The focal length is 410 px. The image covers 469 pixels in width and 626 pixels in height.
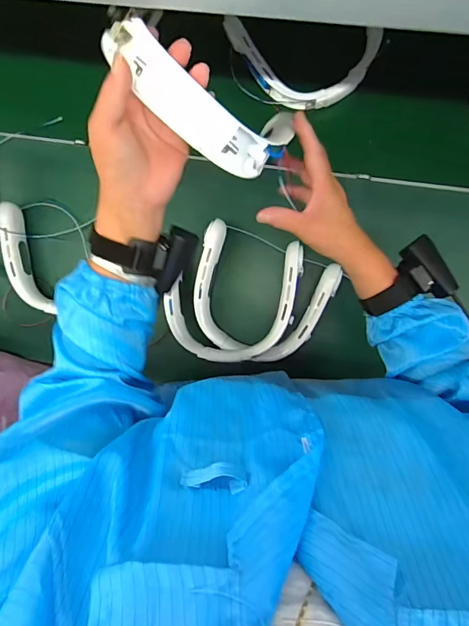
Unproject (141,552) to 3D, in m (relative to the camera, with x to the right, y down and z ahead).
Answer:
(-0.048, 0.124, 0.216)

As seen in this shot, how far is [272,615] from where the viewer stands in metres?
0.19

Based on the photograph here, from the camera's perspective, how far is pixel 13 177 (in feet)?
2.55

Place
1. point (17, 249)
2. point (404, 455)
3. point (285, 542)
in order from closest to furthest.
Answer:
1. point (285, 542)
2. point (404, 455)
3. point (17, 249)

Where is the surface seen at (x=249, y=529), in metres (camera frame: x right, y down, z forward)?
(0.008, 0.117, 0.222)

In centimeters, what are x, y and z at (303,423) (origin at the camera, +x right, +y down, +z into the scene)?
(5.4, 8.6, 32.0)

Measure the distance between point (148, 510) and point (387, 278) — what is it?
13.20 inches

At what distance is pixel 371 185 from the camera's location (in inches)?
27.13

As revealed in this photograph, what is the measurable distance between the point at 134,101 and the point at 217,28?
1.377 feet

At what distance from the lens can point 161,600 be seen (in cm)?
19.1

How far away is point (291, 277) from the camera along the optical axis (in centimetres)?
65.1

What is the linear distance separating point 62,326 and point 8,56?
1464 millimetres

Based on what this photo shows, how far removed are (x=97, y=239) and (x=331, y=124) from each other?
603 mm

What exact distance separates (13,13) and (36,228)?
105.4 centimetres

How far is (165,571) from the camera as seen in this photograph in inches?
7.80

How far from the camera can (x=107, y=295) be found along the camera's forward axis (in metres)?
0.40

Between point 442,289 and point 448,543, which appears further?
point 442,289

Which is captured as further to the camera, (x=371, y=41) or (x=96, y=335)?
(x=371, y=41)

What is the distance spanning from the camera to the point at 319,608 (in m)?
0.20

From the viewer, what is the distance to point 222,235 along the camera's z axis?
2.246 feet

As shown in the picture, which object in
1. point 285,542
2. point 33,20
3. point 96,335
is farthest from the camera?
point 33,20

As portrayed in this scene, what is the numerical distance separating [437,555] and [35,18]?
179.1 cm

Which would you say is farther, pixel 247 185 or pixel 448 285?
pixel 247 185
